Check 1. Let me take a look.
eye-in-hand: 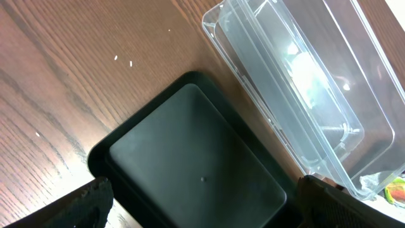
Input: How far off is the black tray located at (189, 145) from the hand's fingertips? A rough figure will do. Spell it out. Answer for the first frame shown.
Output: Twenty-one centimetres.
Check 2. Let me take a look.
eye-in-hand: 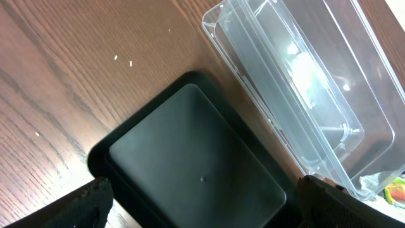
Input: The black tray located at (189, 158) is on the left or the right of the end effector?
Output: Left.
